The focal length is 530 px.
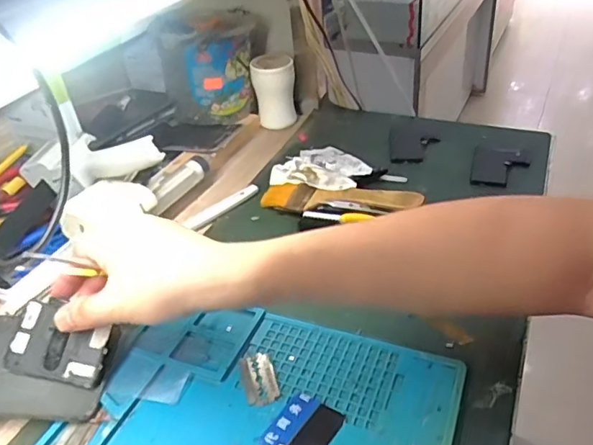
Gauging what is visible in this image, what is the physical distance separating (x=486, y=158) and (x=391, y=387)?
307 mm

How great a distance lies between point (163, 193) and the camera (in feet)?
1.74

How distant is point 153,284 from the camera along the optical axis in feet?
1.10

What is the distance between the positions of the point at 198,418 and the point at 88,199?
254mm

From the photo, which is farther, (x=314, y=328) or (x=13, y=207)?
(x=13, y=207)

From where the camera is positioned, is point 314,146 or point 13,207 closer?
point 13,207

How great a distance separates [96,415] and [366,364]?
0.19m

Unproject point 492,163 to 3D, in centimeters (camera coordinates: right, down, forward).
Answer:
(21.4, -6.5, 55.5)

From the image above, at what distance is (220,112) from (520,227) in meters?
0.44

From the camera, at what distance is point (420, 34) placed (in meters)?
1.21

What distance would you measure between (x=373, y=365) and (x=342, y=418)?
0.147 ft

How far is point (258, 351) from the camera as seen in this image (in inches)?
15.73

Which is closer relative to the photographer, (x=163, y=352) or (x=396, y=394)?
(x=396, y=394)

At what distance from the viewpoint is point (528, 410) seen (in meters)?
1.09

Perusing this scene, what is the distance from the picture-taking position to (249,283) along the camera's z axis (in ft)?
1.06

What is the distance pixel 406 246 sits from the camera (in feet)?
1.02

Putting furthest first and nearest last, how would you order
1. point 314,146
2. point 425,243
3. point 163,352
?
point 314,146
point 163,352
point 425,243

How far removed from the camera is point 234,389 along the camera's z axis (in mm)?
376

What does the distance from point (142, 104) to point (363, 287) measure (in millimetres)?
583

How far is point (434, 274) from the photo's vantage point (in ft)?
1.03

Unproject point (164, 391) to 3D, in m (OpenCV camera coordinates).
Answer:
(-0.090, 0.116, 0.380)

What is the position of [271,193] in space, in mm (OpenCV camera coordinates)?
(-24, -31, 545)

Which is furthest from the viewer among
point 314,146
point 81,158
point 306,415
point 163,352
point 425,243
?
point 314,146
